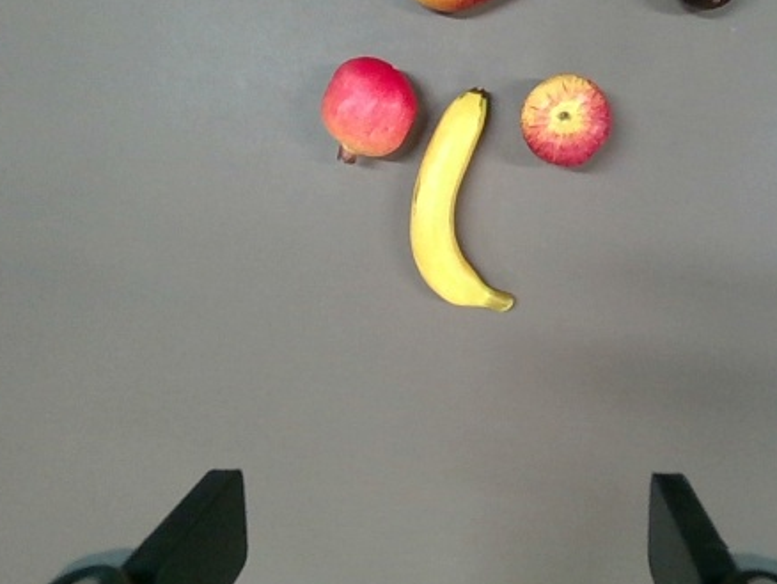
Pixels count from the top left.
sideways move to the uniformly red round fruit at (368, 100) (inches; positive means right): -3.4
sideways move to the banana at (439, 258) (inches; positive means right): -1.3
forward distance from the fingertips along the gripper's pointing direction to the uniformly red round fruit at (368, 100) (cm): 38.7
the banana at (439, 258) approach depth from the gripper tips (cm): 42.4
